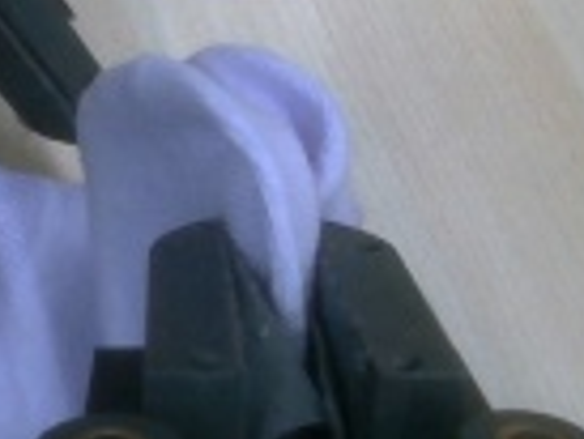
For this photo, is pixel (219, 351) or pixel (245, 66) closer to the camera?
pixel (219, 351)

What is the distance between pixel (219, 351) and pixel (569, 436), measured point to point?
about 27 mm

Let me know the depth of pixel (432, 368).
about 74 mm

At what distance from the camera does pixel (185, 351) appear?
about 75 mm

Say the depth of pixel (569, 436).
about 71 mm

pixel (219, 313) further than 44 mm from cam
yes

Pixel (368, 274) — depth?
about 91 mm

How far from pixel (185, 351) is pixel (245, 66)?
about 41 mm

